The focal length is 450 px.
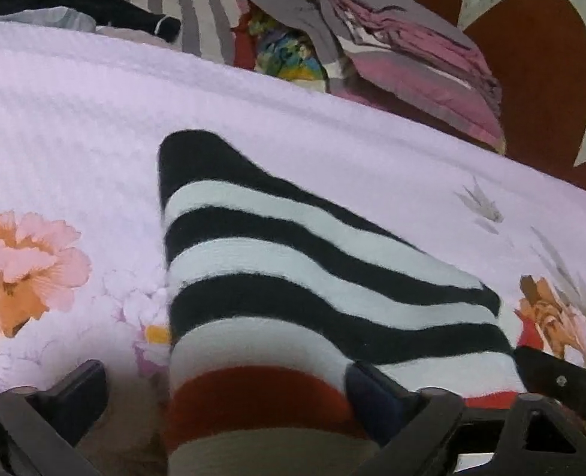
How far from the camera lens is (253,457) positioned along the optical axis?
100 mm

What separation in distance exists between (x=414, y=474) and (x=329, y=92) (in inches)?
32.30

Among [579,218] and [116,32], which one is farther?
[116,32]

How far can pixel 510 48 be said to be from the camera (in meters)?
1.168

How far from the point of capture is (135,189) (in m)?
0.210

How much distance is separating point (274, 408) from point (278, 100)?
260 mm

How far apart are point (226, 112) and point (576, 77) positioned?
3.652ft

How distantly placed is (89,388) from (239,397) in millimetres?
45

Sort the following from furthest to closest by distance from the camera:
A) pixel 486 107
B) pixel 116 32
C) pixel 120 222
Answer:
pixel 486 107
pixel 116 32
pixel 120 222

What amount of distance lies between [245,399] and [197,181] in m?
0.095

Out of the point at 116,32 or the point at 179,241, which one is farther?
the point at 116,32

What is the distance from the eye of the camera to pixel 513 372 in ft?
0.573

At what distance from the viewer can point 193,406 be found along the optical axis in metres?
0.111

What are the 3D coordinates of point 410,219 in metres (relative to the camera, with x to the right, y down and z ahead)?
(0.080, -0.013, 0.301)

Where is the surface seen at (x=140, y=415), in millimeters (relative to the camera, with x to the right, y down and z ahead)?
(-53, 63, 145)

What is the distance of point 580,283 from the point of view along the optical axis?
1.233ft

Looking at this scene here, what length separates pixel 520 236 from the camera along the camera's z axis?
370 mm

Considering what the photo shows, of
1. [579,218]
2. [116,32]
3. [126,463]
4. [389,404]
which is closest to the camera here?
[389,404]

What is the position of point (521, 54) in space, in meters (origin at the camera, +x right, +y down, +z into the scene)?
(0.692, -0.544, 1.129)

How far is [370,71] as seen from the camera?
780 millimetres

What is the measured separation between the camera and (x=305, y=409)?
11.3 centimetres

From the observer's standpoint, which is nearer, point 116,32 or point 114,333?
point 114,333

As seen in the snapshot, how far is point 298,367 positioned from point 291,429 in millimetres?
19
